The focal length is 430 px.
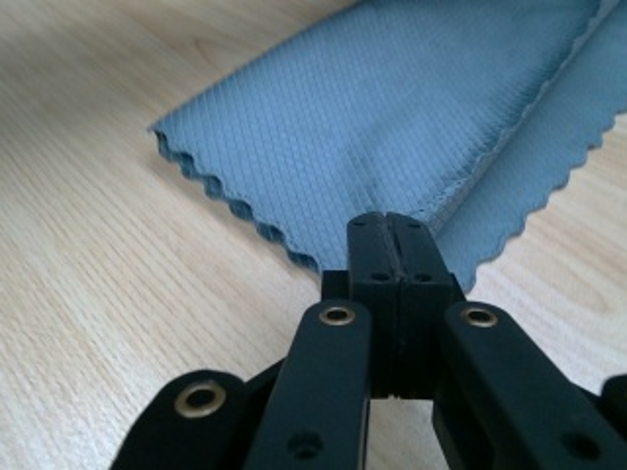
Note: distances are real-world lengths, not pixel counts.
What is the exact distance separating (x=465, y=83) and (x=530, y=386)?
0.15m

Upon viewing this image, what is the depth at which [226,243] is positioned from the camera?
0.14 meters

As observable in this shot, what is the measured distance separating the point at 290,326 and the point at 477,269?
0.05 m

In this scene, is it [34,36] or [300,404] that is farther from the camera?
[34,36]

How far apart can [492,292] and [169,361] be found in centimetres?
9.1

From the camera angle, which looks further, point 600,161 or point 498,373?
point 600,161

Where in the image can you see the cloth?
[404,108]

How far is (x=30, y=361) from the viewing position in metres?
0.12

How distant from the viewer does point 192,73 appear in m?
0.19

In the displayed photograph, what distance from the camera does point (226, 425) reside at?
0.05 meters

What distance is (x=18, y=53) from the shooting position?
8.22 inches

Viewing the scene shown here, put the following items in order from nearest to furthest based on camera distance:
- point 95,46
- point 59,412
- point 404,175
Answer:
point 59,412, point 404,175, point 95,46

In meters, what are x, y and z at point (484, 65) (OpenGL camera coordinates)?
(0.074, 0.074, -0.179)

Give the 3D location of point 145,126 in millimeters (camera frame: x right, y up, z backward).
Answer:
(-65, 43, -172)

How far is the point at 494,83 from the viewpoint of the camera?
172mm

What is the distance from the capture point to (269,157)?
133mm

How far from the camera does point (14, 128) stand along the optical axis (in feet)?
0.58
